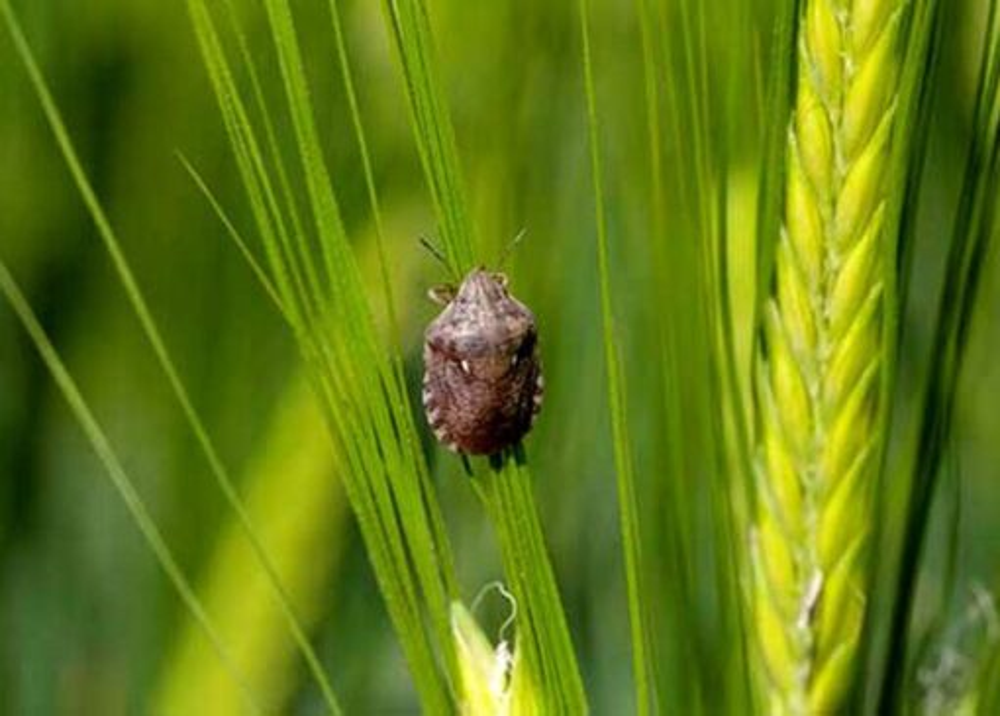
The bug's mottled brown shell near (481, 367) — depth, in inches?
Answer:
8.1 inches.
How long is the bug's mottled brown shell near (481, 367), measured along its longest visible side, in inches?
Answer:
0.4 inches.
